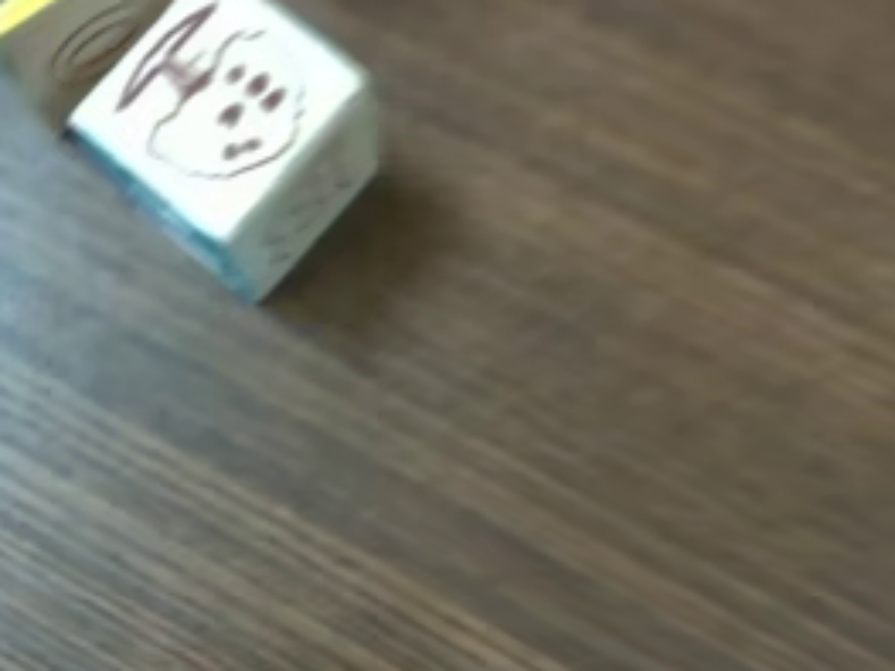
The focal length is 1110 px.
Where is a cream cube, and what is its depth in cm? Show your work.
Location: (229, 117)
Edges: (142, 42), (336, 217)
Size in pixels = √((336 − 142)² + (217 − 42)²) = 261 px
Actual size ≈ 3.7 cm
Distance from the camera = focal length × actual size ÷ size in pixels = 1110 × 3.7 ÷ 261 = 15.7 cm
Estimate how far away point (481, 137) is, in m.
0.179
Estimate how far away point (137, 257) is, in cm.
17.9
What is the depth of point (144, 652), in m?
0.168
